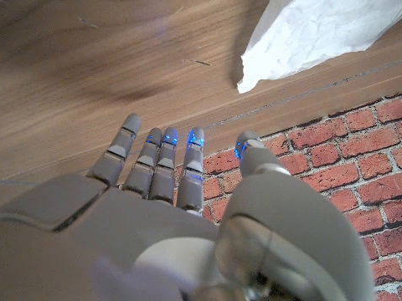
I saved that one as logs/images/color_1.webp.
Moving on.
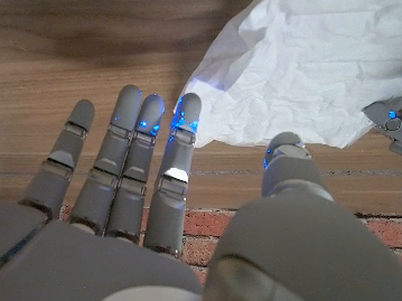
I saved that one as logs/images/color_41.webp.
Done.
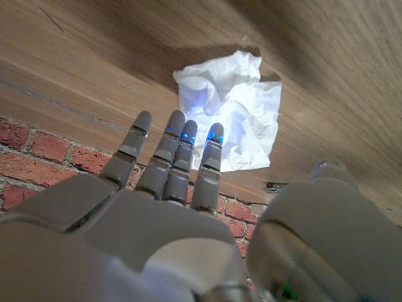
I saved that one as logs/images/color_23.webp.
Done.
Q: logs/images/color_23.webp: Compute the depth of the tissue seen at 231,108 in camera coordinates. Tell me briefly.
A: Depth: 146 millimetres.
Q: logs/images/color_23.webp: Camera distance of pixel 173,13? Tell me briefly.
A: Depth: 124 millimetres.
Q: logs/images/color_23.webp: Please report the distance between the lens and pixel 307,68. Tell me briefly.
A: About 142 millimetres.
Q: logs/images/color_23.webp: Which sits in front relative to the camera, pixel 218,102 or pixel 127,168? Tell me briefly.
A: I'd say pixel 127,168.
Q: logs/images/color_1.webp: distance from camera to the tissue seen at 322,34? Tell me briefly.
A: The camera is 228 millimetres from the tissue seen at 322,34.
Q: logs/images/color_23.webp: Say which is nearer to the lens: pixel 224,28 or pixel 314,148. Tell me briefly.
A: pixel 224,28
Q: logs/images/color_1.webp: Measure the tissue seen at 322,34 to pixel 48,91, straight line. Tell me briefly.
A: About 290 millimetres, straight-line.
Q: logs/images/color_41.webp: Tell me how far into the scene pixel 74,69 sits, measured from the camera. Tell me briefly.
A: Estimated at 197 millimetres.
